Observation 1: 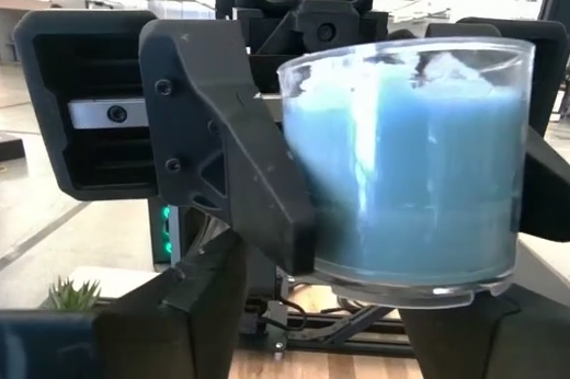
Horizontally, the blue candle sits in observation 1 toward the right.
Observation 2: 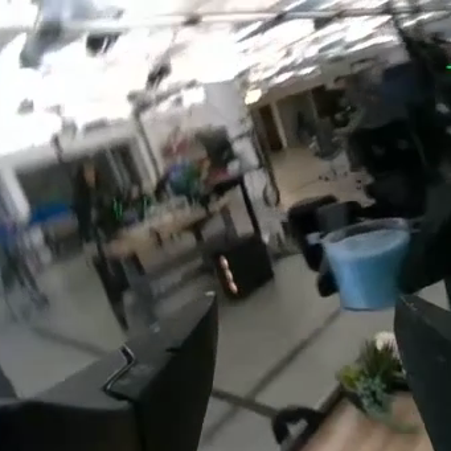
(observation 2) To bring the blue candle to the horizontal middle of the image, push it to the left.
